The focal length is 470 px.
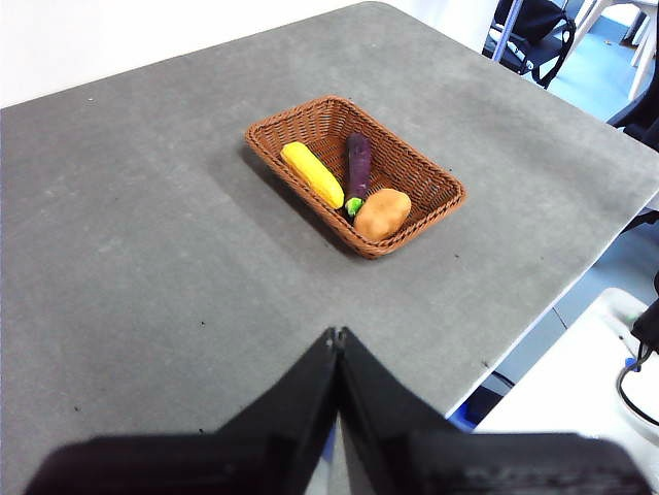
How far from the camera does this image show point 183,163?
69.9 cm

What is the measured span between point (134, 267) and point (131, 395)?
0.163 m

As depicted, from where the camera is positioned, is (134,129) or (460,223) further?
(134,129)

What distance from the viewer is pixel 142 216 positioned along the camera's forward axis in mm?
625

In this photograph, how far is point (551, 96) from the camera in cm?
94.5

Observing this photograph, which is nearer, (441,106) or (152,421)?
(152,421)

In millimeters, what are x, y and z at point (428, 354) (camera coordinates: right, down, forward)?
(106, 123, 543)

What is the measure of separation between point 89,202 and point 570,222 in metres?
0.691

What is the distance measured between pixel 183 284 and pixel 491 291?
0.390 meters

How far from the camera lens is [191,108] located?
0.783m

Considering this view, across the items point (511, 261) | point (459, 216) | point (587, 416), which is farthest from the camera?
point (459, 216)

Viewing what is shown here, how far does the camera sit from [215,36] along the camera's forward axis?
90.6cm

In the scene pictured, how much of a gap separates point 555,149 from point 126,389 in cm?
76.6

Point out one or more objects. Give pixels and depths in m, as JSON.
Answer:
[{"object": "tan potato", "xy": [383, 213], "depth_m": 0.603}, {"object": "yellow corn cob", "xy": [312, 172], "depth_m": 0.643}, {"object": "dark purple eggplant", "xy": [357, 166], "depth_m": 0.681}]

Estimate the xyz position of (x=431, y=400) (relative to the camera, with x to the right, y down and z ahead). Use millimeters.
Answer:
(102, 165, 507)

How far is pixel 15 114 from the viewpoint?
2.363ft

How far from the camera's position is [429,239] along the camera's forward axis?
65.8cm

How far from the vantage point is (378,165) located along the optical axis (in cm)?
71.9
